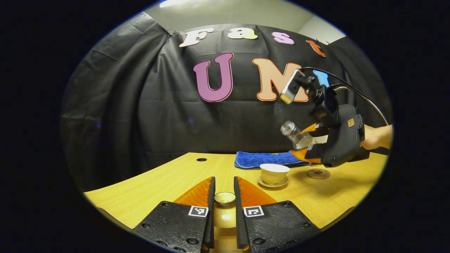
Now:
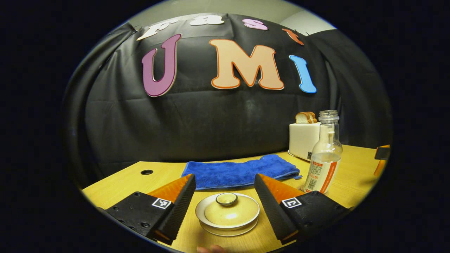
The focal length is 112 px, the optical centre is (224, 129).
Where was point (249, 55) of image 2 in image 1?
[283, 73]
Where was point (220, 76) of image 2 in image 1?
[263, 91]
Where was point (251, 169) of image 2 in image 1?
[282, 157]
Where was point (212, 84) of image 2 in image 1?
[258, 97]
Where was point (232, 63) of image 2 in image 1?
[271, 80]
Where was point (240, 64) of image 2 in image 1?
[276, 82]
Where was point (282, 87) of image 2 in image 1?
[306, 99]
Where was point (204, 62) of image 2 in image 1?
[250, 78]
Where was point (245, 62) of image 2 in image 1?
[280, 80]
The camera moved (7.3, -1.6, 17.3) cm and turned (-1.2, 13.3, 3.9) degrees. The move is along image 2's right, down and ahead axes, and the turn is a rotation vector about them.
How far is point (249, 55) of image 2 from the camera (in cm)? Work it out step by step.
Match in image 1: (283, 73)
Lens distortion: too large to triangulate
Depth ≈ 41.2 cm
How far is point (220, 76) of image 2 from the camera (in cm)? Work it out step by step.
Match in image 1: (263, 91)
Lens distortion: too large to triangulate
Depth ≈ 40.1 cm
